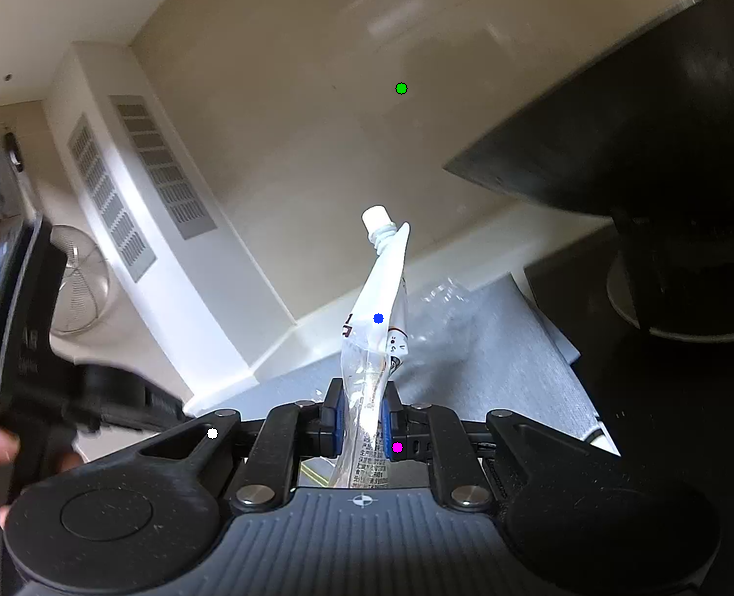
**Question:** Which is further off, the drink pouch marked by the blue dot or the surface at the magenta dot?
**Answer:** drink pouch marked by the blue dot

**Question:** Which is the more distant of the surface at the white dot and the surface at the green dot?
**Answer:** surface at the green dot

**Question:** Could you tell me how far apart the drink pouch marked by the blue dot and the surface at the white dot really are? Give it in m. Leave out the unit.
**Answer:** 0.080

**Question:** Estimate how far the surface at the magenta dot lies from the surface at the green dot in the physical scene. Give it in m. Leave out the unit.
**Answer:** 0.465

